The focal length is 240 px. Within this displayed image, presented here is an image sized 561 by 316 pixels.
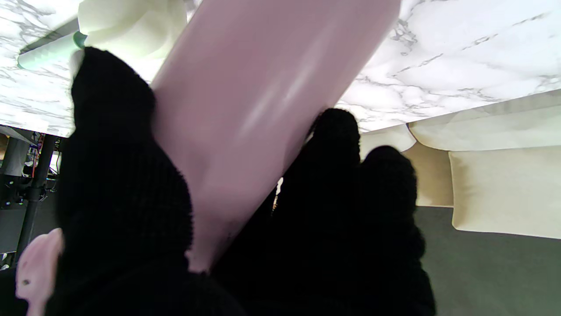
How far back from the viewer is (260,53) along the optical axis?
0.092 meters

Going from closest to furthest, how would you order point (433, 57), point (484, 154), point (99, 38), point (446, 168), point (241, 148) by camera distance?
point (241, 148) → point (99, 38) → point (433, 57) → point (484, 154) → point (446, 168)

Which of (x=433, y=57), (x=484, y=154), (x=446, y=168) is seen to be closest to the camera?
(x=433, y=57)

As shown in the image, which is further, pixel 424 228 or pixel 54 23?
pixel 424 228

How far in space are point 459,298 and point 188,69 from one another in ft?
1.821

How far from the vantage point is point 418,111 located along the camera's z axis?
34.9 centimetres

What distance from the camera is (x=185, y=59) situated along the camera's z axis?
0.308 ft

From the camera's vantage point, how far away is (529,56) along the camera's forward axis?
0.720 ft

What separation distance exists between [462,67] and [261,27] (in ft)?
0.843

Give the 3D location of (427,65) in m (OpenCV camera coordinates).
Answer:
(0.158, -0.107, 0.248)

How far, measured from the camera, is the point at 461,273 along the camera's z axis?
423 millimetres

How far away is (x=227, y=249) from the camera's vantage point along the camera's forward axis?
109 mm

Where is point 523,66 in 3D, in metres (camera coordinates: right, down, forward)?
(0.245, -0.101, 0.232)

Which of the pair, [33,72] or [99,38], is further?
[33,72]

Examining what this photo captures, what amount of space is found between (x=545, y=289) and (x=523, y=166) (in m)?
0.189

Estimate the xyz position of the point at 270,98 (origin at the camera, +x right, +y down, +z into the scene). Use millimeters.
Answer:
(-2, -28, 95)

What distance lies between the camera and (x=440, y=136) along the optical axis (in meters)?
0.466

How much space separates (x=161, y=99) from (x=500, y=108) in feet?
1.739

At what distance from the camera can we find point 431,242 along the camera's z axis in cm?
46.3

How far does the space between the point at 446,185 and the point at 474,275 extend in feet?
0.531

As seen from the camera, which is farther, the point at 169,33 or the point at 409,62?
the point at 409,62

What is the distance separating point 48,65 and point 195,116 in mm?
377

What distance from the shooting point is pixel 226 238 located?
0.108 metres
